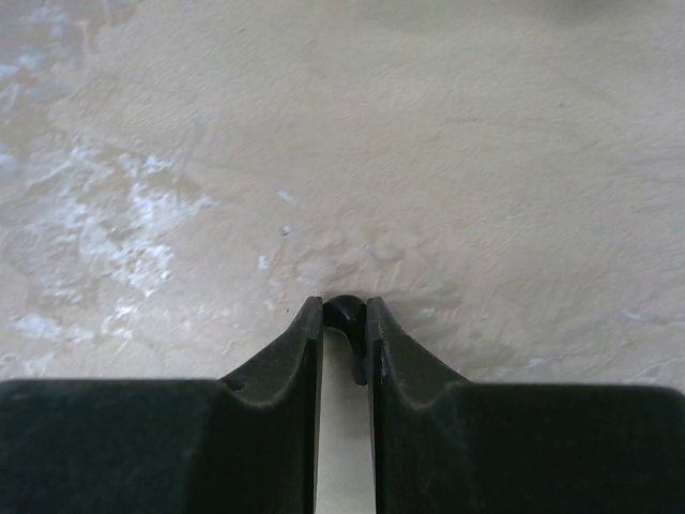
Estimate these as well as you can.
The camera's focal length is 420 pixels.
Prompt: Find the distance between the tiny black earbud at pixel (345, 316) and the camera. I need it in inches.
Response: 5.9

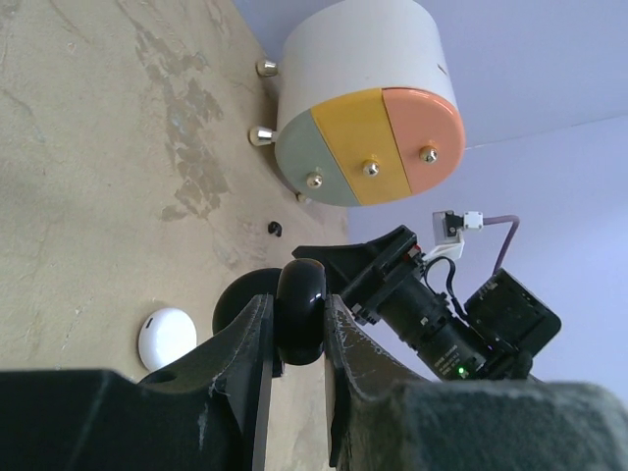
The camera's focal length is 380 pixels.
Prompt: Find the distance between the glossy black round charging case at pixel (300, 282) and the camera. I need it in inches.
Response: 5.8

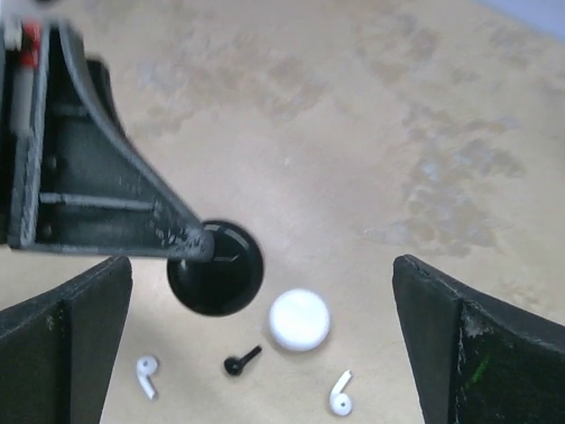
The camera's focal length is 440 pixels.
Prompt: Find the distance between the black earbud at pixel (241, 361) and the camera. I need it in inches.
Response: 13.5

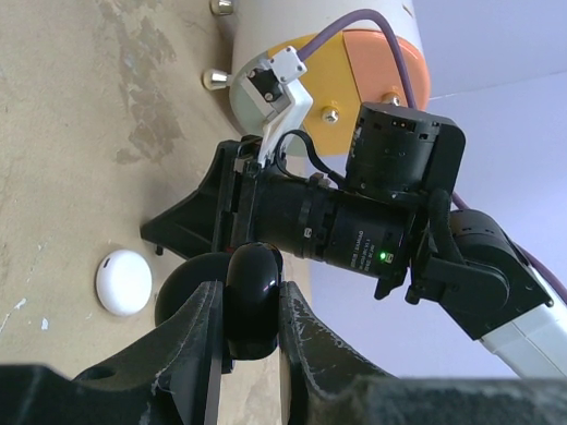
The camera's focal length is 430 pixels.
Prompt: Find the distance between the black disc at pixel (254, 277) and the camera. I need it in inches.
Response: 5.6

